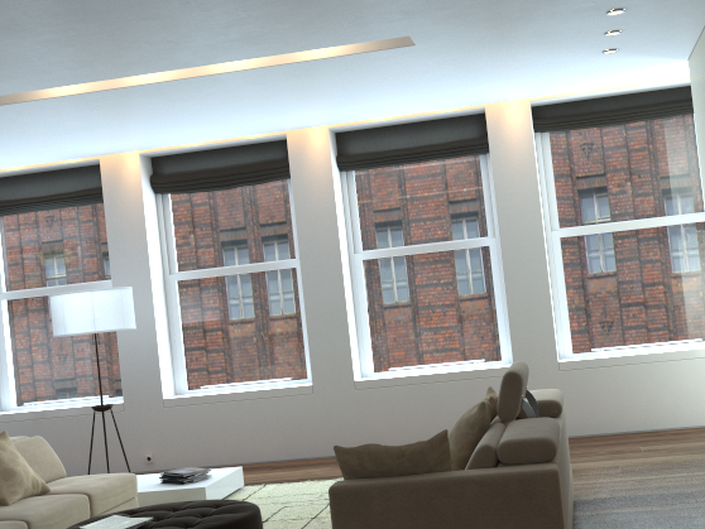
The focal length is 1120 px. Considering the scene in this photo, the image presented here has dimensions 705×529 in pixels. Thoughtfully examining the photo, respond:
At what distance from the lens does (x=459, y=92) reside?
912 centimetres

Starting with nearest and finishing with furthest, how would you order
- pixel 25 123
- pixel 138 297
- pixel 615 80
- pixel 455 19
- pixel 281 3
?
pixel 281 3 < pixel 455 19 < pixel 25 123 < pixel 615 80 < pixel 138 297

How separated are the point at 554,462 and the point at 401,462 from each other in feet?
2.21

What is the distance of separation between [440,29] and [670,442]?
13.3 ft

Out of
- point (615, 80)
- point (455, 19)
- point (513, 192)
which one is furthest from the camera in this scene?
point (513, 192)

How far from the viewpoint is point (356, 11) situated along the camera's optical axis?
6.28 metres

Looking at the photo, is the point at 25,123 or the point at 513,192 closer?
the point at 25,123

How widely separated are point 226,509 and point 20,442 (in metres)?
2.31

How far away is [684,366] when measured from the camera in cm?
962

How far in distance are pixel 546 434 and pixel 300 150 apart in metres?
5.78

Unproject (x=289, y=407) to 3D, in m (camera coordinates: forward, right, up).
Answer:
(10.31, -0.57, -1.31)

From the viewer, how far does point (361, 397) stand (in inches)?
401

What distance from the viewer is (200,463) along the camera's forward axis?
1048 centimetres

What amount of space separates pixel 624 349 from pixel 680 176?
1.64 m

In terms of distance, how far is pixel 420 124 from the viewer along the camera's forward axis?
1040 centimetres

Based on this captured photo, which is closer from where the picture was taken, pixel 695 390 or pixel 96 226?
pixel 695 390

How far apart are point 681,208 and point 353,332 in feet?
10.4

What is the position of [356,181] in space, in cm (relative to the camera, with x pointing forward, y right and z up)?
(1060, 4, 79)

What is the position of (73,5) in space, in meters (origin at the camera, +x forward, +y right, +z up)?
(5.62, -1.39, 1.29)

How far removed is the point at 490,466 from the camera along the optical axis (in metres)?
4.95

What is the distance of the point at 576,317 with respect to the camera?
10.1 m

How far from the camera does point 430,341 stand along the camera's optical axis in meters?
10.4

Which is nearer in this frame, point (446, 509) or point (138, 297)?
point (446, 509)
